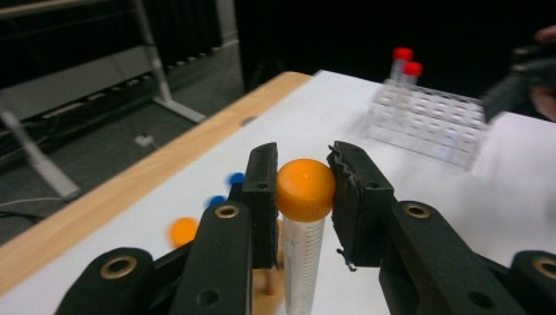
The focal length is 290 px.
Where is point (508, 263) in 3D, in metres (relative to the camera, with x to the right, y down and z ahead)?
(0.236, 0.107, 0.289)

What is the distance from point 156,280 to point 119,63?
1811 millimetres

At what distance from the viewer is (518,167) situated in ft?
1.310

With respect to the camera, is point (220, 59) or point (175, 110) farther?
point (220, 59)

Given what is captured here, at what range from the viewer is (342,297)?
27.0 cm

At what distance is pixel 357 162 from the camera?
8.7 centimetres

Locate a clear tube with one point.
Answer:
(302, 261)

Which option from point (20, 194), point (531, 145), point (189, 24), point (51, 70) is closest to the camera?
point (531, 145)

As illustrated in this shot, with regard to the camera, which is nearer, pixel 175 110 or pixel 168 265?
pixel 168 265

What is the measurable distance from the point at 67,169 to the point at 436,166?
5.261 feet

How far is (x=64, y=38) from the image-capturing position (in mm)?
1570

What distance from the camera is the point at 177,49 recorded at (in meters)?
2.265

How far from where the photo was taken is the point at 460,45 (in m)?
0.886

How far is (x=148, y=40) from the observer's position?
1565 mm

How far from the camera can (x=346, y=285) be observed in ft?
0.915

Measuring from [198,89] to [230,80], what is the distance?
24.6cm

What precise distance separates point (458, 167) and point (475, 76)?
672mm

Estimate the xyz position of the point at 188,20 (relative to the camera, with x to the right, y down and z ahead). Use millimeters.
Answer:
(-709, -1085, 2234)
